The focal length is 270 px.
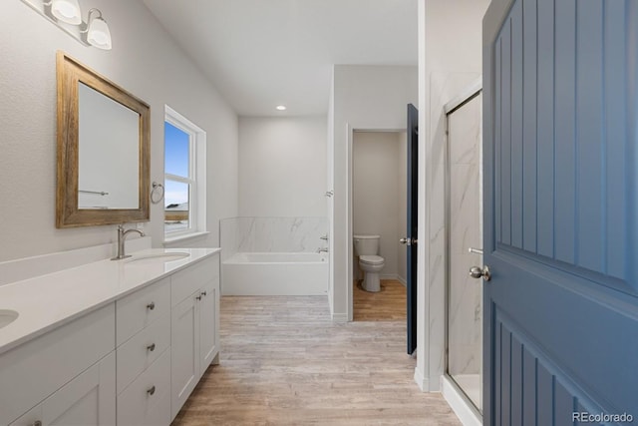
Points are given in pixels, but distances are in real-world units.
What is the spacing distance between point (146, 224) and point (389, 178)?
3638mm

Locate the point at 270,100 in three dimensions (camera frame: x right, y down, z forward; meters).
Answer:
(-0.68, -1.57, 3.79)

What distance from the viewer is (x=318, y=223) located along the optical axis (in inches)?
177

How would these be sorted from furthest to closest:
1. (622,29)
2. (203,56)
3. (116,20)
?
(203,56) > (116,20) > (622,29)

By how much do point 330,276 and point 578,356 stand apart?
2610 millimetres

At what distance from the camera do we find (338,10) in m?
2.04

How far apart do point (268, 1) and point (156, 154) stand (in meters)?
1.43

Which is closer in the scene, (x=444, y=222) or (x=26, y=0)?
(x=26, y=0)

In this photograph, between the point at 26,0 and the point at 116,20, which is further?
the point at 116,20

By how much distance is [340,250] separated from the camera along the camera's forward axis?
2891mm

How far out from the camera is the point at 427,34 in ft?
5.78

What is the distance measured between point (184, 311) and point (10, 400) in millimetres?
886

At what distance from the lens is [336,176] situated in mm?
2875

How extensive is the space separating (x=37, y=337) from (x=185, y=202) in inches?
98.8

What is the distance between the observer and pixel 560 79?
673 mm

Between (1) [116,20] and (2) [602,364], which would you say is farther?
(1) [116,20]

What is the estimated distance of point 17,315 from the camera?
0.82 meters

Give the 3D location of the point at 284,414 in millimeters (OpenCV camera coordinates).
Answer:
(-198, 1161, 1562)

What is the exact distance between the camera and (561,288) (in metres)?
0.67

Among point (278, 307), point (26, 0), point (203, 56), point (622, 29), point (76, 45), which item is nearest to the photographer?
point (622, 29)

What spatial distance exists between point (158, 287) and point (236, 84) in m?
2.79

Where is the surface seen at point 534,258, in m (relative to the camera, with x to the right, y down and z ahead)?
(0.63, 0.13, 0.79)

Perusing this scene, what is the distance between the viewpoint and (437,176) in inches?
69.7
